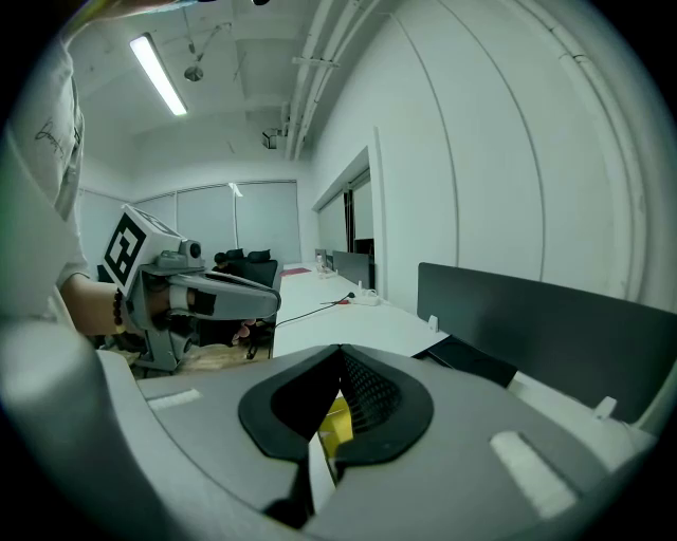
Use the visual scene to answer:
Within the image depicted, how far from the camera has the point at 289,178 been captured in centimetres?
280.8

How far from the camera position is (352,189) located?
5.582 ft

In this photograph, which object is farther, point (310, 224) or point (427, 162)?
point (310, 224)

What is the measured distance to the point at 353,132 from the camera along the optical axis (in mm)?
1153

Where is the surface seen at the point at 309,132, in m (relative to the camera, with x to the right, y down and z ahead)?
(-0.616, -2.738, 2.659)

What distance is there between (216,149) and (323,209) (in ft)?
8.25

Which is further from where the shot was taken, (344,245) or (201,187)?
(201,187)

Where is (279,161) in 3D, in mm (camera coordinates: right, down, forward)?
(-1177, -2084, 2699)

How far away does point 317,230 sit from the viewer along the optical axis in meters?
3.12

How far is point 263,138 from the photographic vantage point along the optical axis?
2.41 meters

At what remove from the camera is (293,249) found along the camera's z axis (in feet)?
9.94

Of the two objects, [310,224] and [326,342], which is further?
[310,224]

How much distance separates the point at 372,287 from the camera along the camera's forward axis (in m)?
1.07

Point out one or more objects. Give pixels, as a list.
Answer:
- dark bead bracelet (117, 310)

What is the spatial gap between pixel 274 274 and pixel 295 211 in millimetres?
1517

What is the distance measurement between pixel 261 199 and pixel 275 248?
98.9cm

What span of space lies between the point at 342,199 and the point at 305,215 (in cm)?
129.4

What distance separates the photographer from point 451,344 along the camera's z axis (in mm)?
343
